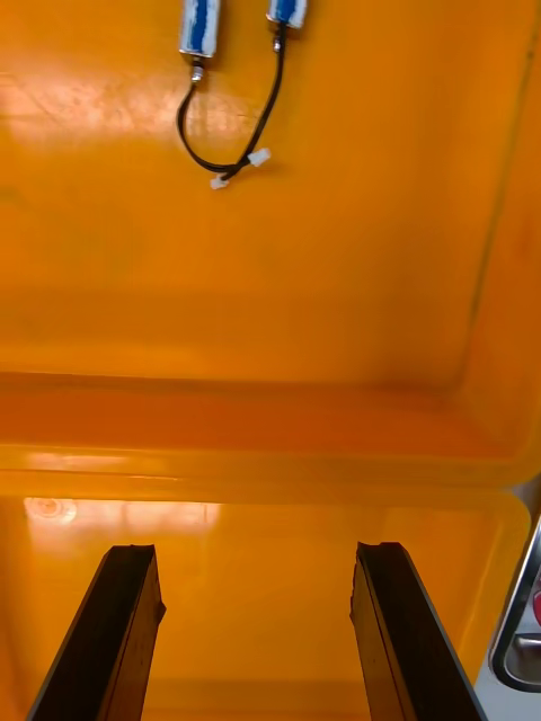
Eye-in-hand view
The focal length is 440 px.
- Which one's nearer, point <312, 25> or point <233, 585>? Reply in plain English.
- The closer one is point <312, 25>.
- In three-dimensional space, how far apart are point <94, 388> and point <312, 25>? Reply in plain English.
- About 215 millimetres, straight-line.
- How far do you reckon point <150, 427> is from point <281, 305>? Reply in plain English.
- My estimate is 95 millimetres.
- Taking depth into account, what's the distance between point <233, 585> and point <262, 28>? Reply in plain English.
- My estimate is 336 millimetres.
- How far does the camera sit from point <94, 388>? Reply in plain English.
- The depth is 254 millimetres.
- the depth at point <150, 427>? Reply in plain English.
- Maybe 218 millimetres.
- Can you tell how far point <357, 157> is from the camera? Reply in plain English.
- I'd estimate 219 millimetres.
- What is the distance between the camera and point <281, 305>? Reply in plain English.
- Its depth is about 245 millimetres.
